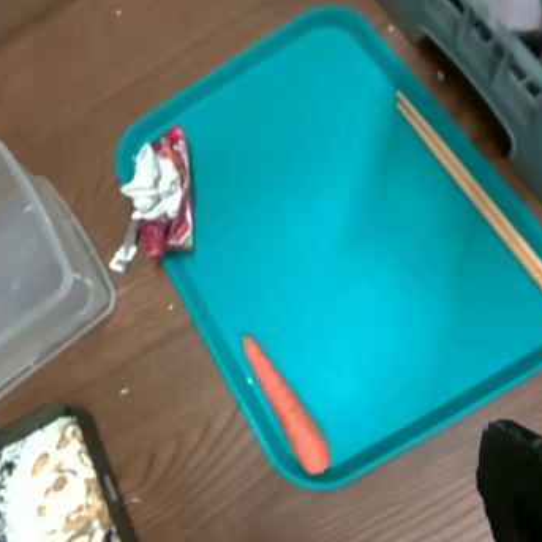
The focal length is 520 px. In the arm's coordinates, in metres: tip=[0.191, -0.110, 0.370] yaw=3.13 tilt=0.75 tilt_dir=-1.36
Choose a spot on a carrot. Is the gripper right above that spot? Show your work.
Carrot: at (307, 440)
Going straight down, the gripper lands at: (323, 410)
Error right in the picture ~ -0.013 m
Error up in the picture ~ -0.023 m
Picture right, in the arm's axes = (cos(yaw), sin(yaw)) = (cos(3.13), sin(3.13)) = (-1.000, 0.012)
Picture up, in the arm's axes = (-sin(yaw), cos(yaw)) = (-0.012, -1.000)
Move = error right * picture right + error up * picture up = -0.013 * (-1.000, 0.012) + (-0.023) * (-0.012, -1.000) = (0.013, 0.023) m
New position = tip + move = (0.191, -0.110) + (0.013, 0.023) = (0.204, -0.087) m
Length of the move = sqrt(0.013**2 + 0.023**2) = 0.026 m
Lined up (within 0.02 m)? 0.026 >= 0.02, so no
